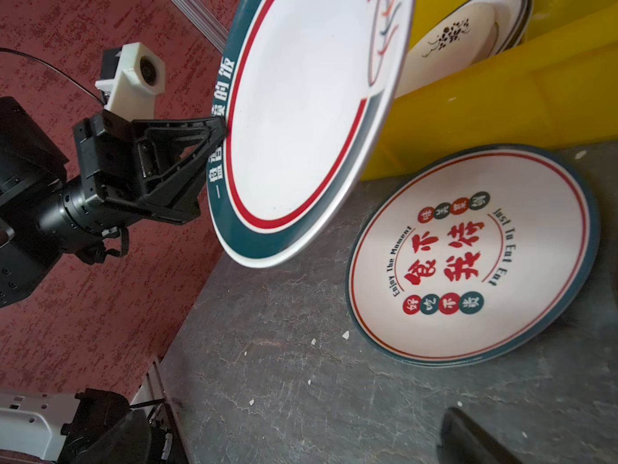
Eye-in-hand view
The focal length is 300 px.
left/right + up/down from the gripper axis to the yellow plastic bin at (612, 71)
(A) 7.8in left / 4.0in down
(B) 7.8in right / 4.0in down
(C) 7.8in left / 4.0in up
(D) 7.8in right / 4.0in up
(D)
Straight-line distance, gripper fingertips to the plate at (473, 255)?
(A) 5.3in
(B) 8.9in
(B)
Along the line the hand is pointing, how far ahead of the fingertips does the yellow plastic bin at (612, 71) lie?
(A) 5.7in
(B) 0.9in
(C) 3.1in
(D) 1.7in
(A)
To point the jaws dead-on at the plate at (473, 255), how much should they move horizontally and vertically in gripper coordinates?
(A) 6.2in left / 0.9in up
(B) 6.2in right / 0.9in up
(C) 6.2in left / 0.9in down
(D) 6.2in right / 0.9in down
(D)
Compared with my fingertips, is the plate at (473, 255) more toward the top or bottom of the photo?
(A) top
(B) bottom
(A)
